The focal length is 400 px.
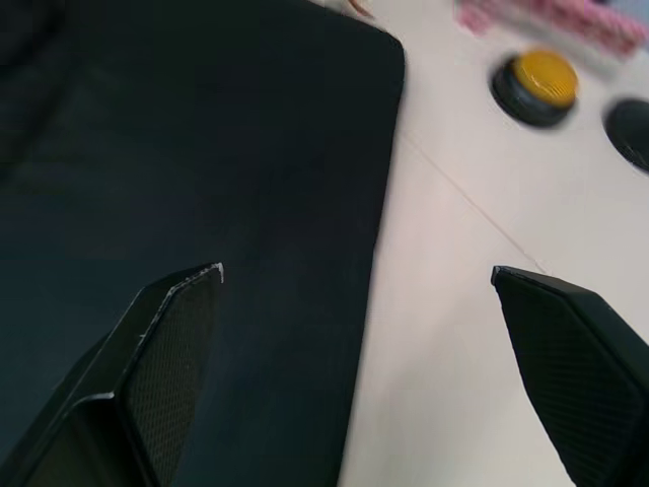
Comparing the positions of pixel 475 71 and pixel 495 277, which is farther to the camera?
pixel 475 71

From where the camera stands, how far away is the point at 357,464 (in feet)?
0.654

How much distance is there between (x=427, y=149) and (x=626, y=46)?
0.285m

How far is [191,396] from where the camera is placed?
80 millimetres

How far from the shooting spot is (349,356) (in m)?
0.212

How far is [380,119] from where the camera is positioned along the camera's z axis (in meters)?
0.288

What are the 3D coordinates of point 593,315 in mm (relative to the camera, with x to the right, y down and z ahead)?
(49, 13, 71)

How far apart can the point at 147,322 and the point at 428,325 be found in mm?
203

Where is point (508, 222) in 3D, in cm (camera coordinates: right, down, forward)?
(14.7, -1.5, 31.2)

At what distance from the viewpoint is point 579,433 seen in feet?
0.230

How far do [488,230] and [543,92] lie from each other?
16.4 centimetres

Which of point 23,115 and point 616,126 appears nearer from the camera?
point 23,115

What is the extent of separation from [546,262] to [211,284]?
0.932 ft

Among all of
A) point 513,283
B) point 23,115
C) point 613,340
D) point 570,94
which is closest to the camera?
point 613,340

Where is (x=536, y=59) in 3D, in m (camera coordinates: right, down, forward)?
(0.209, -0.178, 0.383)

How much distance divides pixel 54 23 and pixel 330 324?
24.5cm

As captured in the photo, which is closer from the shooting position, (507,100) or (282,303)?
(282,303)

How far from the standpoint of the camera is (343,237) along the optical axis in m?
0.238

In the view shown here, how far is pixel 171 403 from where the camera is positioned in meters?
0.071

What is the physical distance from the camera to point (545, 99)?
364mm

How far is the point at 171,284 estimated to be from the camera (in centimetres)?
7.9

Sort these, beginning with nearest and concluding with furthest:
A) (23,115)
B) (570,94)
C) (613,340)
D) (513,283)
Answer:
(613,340)
(513,283)
(23,115)
(570,94)

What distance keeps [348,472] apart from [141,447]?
0.164m
